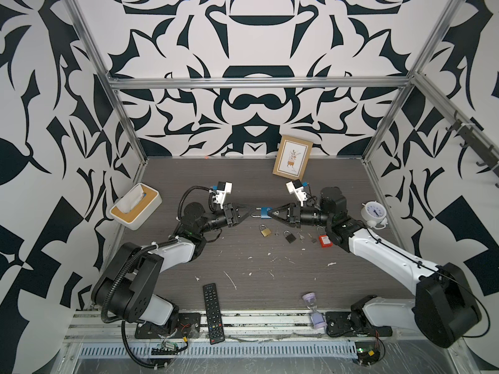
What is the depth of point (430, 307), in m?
0.426
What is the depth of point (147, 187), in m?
1.040
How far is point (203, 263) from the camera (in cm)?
88.7
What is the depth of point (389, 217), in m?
1.075
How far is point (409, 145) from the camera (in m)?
0.974
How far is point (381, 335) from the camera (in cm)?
73.6
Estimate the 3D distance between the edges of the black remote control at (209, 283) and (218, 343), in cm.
17.5
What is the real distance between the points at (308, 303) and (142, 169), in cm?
100.4
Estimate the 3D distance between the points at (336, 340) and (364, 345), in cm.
8.5
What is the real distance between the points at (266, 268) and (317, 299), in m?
0.198
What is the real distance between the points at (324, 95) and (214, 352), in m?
1.039
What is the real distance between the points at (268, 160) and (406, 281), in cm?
87.5
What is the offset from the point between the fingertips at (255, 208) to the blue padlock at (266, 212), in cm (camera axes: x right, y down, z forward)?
3.4, 1.3, -1.4
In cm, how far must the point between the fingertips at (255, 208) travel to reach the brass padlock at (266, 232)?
25.3
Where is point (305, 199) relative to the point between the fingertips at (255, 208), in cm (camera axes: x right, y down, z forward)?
15.7, -2.9, -2.3
